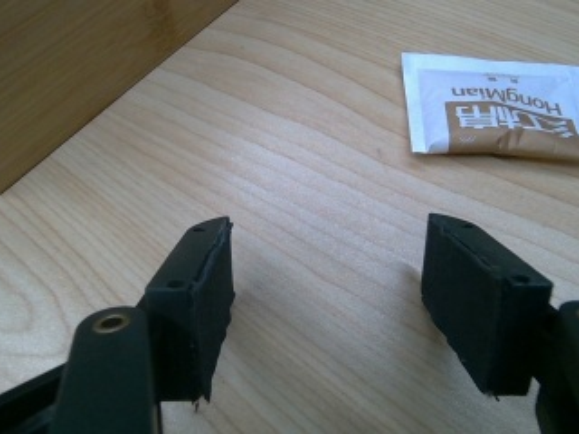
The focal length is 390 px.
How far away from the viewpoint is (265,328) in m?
0.10

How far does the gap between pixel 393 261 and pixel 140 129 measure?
0.326ft

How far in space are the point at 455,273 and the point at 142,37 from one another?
13.6 cm

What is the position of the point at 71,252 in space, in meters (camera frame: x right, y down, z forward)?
(-0.066, 0.011, 0.119)

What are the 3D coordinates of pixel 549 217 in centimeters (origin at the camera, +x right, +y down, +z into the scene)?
(7.8, 0.0, 11.6)

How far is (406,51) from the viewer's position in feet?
0.51

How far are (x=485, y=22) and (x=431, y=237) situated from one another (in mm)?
126

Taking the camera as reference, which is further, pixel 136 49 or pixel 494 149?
pixel 136 49

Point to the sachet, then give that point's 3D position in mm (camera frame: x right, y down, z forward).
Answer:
[507, 109], at (71, -35, 126)

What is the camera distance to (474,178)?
0.12 metres

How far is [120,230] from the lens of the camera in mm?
122

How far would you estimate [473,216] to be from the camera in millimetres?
118

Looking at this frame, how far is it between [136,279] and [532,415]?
0.11 metres

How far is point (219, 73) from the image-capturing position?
6.11 inches

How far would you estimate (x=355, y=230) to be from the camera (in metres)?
0.12

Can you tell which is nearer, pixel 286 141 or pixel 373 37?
pixel 286 141

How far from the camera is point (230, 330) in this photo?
4.14 inches

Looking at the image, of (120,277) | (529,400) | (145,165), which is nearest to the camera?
(529,400)
